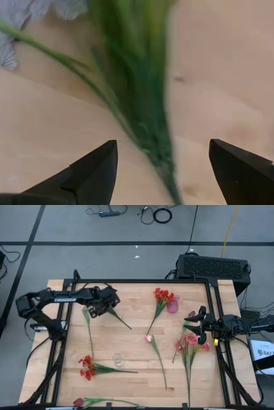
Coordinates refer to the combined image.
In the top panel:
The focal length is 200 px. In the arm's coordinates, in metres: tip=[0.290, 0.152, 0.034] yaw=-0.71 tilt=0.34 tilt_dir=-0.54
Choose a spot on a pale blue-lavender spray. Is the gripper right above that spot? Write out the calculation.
Pale blue-lavender spray: at (1, 53)
Spot straight below the gripper: (140, 126)
Offset right in the image: about -0.078 m
Offset up in the image: about 0.051 m
Image right, in the arm's axes = (cos(yaw), sin(yaw)) = (cos(-0.71), sin(-0.71)) = (0.758, -0.652)
Image up, in the arm's axes = (-sin(yaw), cos(yaw)) = (0.652, 0.758)
Move = offset right * image right + offset up * image up = -0.078 * (0.758, -0.652) + 0.051 * (0.652, 0.758) = (-0.026, 0.090) m
New position = tip + move = (0.290, 0.152) + (-0.026, 0.090) = (0.264, 0.242) m
Distance to move = sqrt((-0.026)^2 + 0.090^2) = 0.094 m
Lined up (within 0.02 m)? 0.094 >= 0.02, so no
